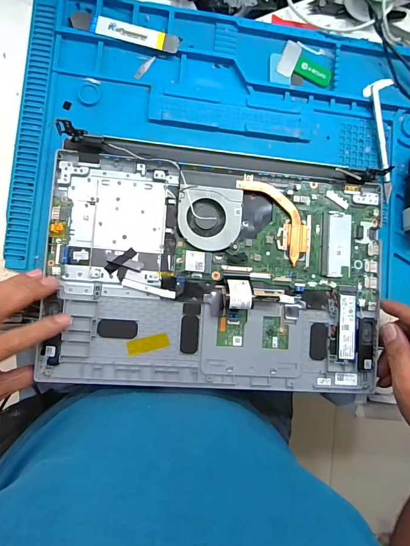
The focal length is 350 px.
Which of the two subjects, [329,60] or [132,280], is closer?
[132,280]

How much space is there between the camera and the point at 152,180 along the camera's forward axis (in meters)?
0.378

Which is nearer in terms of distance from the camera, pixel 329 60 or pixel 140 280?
pixel 140 280

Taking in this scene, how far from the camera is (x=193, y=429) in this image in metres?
0.317

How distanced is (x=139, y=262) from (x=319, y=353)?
0.220m

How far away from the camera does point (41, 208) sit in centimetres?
37.1

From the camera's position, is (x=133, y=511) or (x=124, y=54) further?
(x=124, y=54)

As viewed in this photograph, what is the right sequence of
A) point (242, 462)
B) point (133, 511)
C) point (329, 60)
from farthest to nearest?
point (329, 60)
point (242, 462)
point (133, 511)

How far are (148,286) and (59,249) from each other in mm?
97

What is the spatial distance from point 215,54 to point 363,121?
0.195 metres

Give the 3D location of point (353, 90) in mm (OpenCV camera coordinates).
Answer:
(180, -222, 429)

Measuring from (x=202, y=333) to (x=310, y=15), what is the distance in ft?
1.331

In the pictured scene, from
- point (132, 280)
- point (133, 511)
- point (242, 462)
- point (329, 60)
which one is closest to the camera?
point (133, 511)

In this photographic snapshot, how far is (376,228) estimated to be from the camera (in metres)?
0.407

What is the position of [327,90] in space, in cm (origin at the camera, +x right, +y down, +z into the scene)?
(14.7, -21.9, 42.4)

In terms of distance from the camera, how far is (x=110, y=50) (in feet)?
1.278

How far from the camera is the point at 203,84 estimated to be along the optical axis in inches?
15.79

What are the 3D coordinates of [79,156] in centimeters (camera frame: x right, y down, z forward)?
(-13.2, -12.3, 36.7)

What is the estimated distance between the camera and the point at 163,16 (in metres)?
0.399

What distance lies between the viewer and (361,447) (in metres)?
1.127

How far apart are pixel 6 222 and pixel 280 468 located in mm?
353

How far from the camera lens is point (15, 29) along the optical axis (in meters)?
0.378

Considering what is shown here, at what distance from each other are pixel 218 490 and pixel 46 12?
0.499 meters
